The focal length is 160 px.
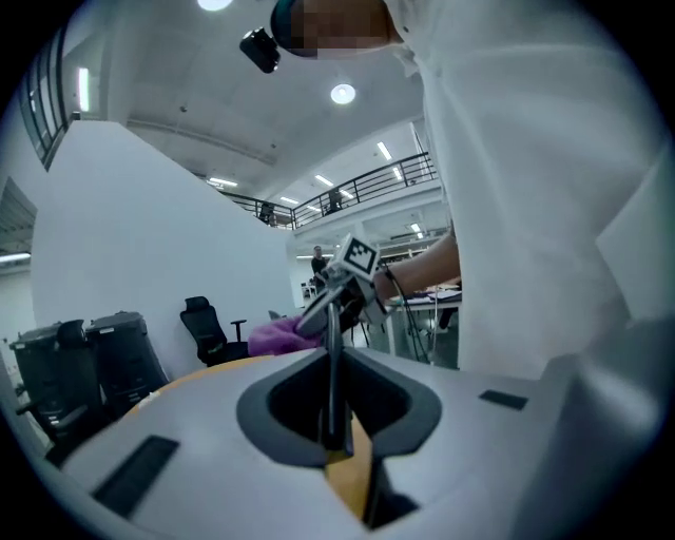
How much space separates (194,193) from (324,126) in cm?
442.9

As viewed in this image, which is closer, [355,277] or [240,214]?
[355,277]

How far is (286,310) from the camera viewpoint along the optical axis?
2.912 metres

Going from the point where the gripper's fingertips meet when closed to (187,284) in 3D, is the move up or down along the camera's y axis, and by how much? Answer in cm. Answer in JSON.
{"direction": "down", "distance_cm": 12.7}

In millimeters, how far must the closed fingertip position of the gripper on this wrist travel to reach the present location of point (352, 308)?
157

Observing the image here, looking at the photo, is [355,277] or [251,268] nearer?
[355,277]

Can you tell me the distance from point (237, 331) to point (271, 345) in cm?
210.1

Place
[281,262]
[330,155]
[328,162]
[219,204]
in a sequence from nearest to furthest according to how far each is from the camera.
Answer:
[219,204] < [281,262] < [330,155] < [328,162]

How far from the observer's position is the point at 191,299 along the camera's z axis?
5.092 ft

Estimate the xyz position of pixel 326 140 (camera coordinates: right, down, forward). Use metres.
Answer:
(-0.267, -4.080, 4.209)

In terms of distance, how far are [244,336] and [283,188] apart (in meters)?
5.666

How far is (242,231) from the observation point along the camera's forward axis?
2.343 m

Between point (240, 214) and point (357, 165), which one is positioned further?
point (357, 165)

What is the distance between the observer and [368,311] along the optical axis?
261 mm

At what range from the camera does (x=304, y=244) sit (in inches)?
224.13

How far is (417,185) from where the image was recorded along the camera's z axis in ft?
10.326

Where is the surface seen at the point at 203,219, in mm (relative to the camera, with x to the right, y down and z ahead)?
(-1854, -706, 1811)

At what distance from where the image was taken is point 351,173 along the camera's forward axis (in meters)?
6.329

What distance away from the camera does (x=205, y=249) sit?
71.88 inches

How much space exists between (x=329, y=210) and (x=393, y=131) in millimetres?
3473

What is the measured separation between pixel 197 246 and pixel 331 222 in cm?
335.4

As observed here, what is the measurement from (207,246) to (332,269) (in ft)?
7.826

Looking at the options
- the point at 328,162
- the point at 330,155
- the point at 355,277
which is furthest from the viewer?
the point at 328,162

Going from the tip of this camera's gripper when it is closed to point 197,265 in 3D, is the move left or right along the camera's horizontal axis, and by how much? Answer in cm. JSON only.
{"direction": "left", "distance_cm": 182.2}

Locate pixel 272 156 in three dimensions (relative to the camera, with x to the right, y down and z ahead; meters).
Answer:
(-2.433, -4.444, 5.227)

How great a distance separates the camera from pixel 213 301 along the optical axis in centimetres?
184.9

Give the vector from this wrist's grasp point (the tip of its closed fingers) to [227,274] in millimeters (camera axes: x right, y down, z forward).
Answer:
(-1581, 16, 1964)
